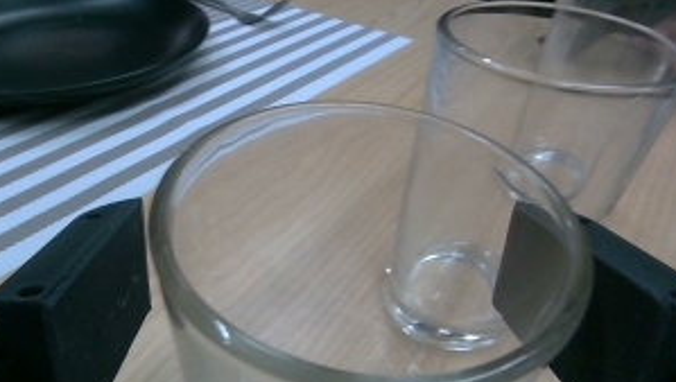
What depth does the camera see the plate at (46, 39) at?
Approx. 14.3 in

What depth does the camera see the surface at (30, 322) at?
Approx. 2.4 in

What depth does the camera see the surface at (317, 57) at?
Approx. 15.6 in

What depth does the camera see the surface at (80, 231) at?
Approx. 3.1 in

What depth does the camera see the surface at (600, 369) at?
Approx. 3.2 in

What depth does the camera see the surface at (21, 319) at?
Approx. 2.4 in

